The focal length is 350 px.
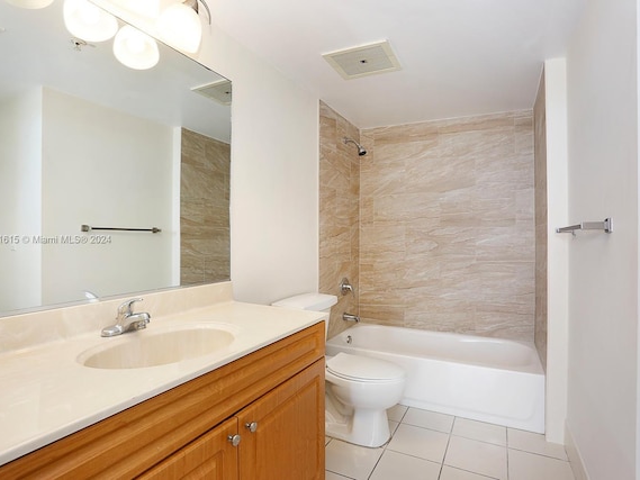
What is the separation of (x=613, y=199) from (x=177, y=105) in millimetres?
1725

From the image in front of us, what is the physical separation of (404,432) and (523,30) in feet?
7.46

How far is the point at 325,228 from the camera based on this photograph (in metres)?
2.68

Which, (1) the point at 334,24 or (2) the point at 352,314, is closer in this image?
(1) the point at 334,24

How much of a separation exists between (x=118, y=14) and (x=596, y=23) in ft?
6.00

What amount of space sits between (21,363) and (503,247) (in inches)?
116

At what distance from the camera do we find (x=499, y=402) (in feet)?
7.05

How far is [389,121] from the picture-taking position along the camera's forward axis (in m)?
3.08

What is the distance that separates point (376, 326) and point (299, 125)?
180 centimetres

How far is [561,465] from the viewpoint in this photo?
174 centimetres

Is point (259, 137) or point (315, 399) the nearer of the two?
point (315, 399)

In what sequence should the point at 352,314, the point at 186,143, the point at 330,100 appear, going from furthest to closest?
the point at 352,314 > the point at 330,100 > the point at 186,143

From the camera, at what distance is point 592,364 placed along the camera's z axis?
142cm

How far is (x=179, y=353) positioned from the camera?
1272 mm

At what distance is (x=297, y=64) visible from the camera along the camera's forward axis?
206 centimetres

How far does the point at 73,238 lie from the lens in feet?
3.78

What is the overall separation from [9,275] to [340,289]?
85.6 inches

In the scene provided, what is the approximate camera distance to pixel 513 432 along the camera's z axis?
2.08 m

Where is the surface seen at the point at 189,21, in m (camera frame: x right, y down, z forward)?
(-0.49, -0.82, 1.32)

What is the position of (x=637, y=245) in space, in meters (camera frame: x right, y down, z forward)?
(0.90, 0.02, 0.96)

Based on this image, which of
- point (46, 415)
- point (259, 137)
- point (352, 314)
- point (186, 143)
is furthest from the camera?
point (352, 314)

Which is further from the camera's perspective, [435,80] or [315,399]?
[435,80]

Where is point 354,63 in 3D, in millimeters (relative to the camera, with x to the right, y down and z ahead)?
(205, -1028, 2017)
